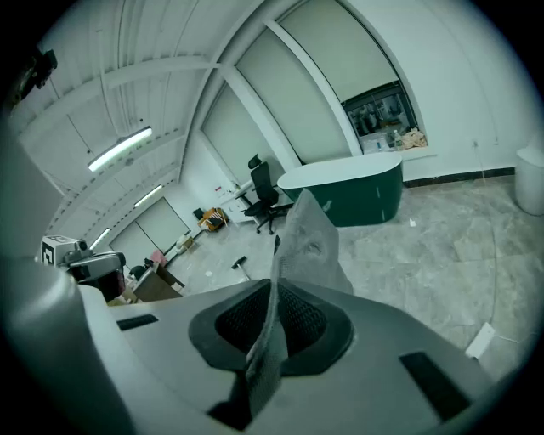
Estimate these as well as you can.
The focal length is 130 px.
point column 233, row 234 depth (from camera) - 3.00 meters
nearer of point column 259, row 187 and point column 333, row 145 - Point column 333, row 145
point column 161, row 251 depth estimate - 4.38 meters
